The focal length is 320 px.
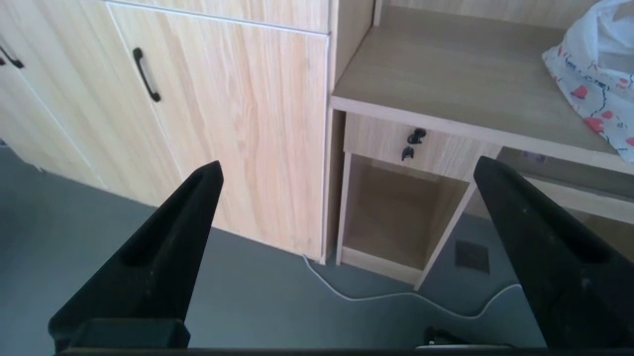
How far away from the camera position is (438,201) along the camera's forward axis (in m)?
0.953

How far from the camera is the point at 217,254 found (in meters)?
1.082

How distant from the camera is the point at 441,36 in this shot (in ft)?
2.342

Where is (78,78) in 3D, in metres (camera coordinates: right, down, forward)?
(-0.555, -0.254, 0.753)

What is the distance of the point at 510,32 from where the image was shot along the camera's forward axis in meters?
0.730

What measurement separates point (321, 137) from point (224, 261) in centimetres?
62.8

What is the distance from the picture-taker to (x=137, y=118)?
785 millimetres

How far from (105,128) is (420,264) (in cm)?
95.2

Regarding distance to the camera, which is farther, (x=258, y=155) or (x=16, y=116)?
(x=16, y=116)

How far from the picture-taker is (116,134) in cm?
87.0

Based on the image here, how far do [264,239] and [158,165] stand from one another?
1.233ft

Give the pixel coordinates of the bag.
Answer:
(599, 59)

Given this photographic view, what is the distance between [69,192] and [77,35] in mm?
811

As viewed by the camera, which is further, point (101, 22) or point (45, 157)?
point (45, 157)

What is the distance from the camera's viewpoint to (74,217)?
46.17 inches

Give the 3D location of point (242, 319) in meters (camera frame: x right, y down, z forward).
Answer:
(-0.218, 0.392, 0.957)

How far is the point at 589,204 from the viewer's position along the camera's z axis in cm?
56.9
